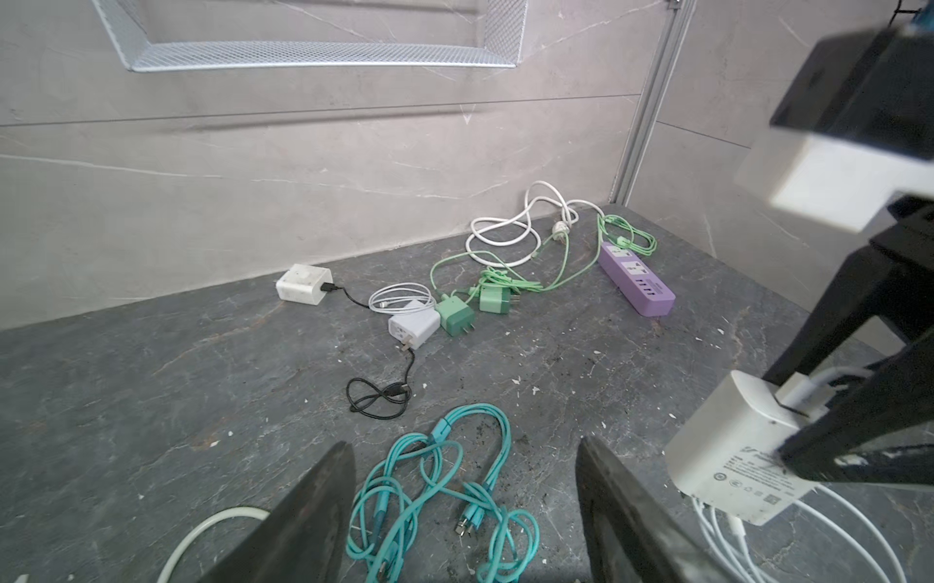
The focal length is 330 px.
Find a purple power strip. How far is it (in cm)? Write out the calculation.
Position in the image: (650, 296)
Edge pixels: (601, 245), (666, 314)
Apparent size = √((666 − 601)² + (314 − 245)²) = 95 px
Physical size ≈ 15.4 cm
Distance from the camera = focal length × physical size / apparent size = 330 × 15.4 / 95 = 53.5 cm
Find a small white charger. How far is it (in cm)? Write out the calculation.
Position in the image: (413, 326)
Edge pixels: (390, 334), (439, 325)
Apparent size = √((439 − 390)² + (334 − 325)²) = 50 px
Physical size ≈ 6.6 cm
Distance from the camera = focal length × physical size / apparent size = 330 × 6.6 / 50 = 43.6 cm
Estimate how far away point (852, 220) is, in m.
0.095
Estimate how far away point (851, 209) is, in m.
0.095
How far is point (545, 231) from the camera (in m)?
0.695
